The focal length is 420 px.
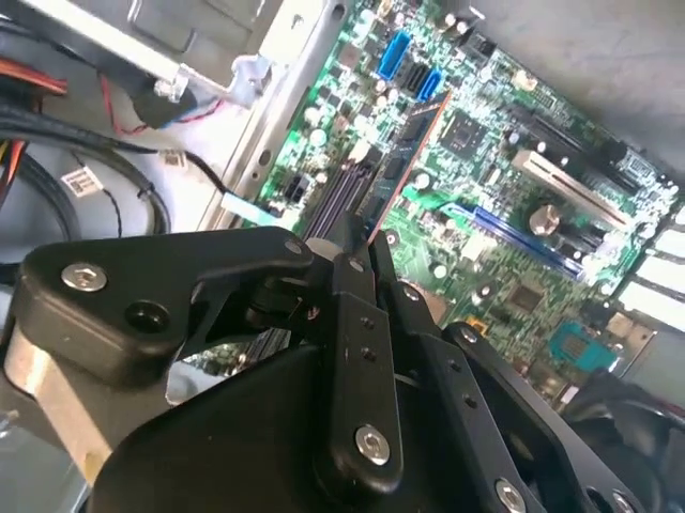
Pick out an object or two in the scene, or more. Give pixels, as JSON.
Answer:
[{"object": "thin green ram", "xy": [412, 135]}]

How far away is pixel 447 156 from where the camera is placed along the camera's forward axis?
0.24 m

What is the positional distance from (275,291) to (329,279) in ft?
0.05

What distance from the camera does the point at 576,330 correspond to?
28.2 cm

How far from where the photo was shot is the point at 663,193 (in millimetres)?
275

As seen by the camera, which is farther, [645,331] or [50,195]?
[645,331]

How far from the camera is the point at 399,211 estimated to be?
0.25 metres

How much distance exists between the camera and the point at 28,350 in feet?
0.22

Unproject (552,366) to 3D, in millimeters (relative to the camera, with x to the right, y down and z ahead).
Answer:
(146, 76, 291)

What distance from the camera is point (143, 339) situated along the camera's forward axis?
0.209 ft

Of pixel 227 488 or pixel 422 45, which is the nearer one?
pixel 227 488

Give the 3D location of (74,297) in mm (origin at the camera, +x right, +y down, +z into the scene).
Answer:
(-40, 6, 63)

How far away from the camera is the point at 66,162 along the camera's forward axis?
8.59 inches

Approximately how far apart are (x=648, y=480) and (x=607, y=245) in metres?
0.14

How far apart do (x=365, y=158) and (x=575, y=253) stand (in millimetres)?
151

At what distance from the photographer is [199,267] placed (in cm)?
8.4

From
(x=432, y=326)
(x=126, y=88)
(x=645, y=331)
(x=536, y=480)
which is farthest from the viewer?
(x=645, y=331)

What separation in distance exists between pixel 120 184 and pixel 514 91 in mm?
226
